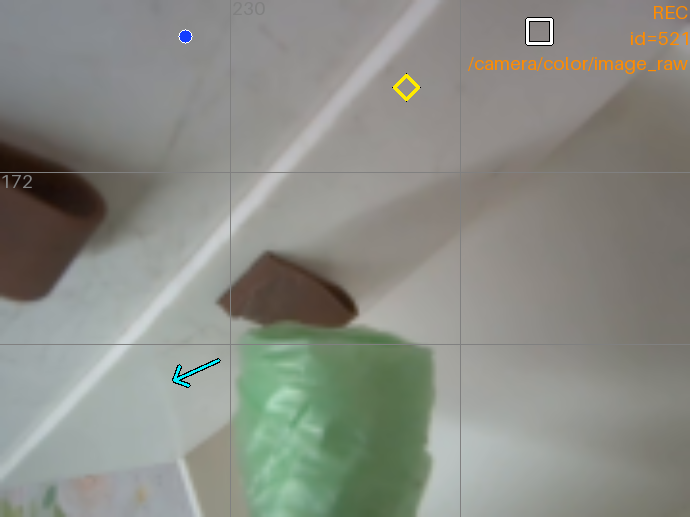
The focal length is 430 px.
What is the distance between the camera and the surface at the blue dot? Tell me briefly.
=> 6.5 centimetres, roughly.
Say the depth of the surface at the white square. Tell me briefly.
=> Somewhere near 9.5 centimetres.
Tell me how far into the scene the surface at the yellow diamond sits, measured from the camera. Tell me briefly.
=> Close to 8.8 centimetres.
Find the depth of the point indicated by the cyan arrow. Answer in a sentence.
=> That's 13.2 centimetres.
